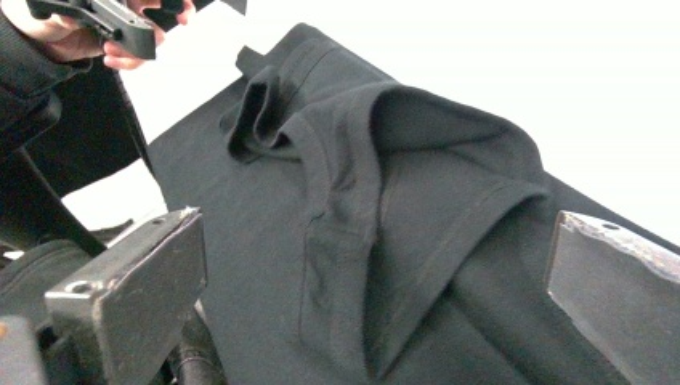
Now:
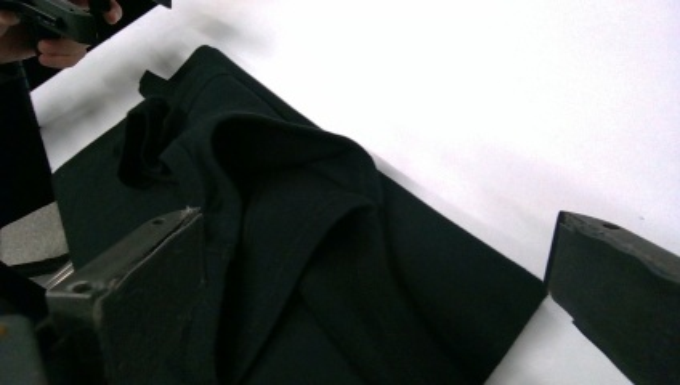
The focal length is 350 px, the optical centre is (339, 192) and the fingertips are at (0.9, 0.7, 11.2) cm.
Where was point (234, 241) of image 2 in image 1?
[374, 223]
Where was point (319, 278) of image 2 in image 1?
[479, 270]
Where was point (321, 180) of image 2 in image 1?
[470, 164]
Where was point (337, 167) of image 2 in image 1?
[488, 152]
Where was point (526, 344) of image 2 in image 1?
out of view
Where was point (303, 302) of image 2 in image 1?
[455, 294]
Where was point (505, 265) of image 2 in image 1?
out of view
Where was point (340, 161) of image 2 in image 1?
[491, 145]
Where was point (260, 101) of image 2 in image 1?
[382, 77]
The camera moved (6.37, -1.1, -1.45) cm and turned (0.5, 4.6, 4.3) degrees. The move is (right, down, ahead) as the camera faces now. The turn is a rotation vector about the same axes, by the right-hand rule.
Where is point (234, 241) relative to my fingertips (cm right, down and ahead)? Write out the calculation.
Same point in image 1: (374, 223)
Lens distortion: small
Corrected for the turn = (374, 223) rotated by (-0.5, -4.6, -4.3) degrees = (348, 224)
Shift in x = 348 − 234 = 114 px
Pixels from centre = 348 − 339 = 9 px
Depth = (focal length × move right − pixels from centre × move ahead) / shift = (350 × 6.37 − 9 × (-1.45)) / 114 = (2229.5 − (-13.05)) / 114 = 2242.55 / 114 = 19.7 cm
Right of the camera = (x − centre x) × depth / focal length = (234 − 339) × 19.7 / 350 = -5.9 cm
Down from the camera = (y − centre y) × depth / focal length = (241 − 192) × 19.7 / 350 = 2.8 cm
Offset = (right, down, depth) − fingertips = (-5.9, 2.8, 19.7) − (0.9, 0.7, 11.2) = (-6.8, 2.1, 8.5) cm
Is that point where the fingertips would close? no
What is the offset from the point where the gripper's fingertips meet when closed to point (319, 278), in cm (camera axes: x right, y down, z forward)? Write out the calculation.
Same point in image 1: (479, 270)
Lens distortion: small
Corrected for the turn = (479, 270) rotated by (-0.5, -4.6, -4.3) degrees = (453, 262)
Shift in x = 453 − 319 = 134 px
Pixels from centre = 453 − 339 = 114 px
Depth = (focal length × move right − pixels from centre × move ahead) / shift = (350 × 6.37 − 114 × (-1.45)) / 134 = (2229.5 − (-165.3)) / 134 = 2394.8 / 134 = 17.9 cm
Right of the camera = (x − centre x) × depth / focal length = (319 − 339) × 17.9 / 350 = -1.0 cm
Down from the camera = (y − centre y) × depth / focal length = (278 − 192) × 17.9 / 350 = 4.4 cm
Offset = (right, down, depth) − fingertips = (-1.0, 4.4, 17.9) − (0.9, 0.7, 11.2) = (-1.9, 3.7, 6.7) cm
Is that point where the fingertips would close? no
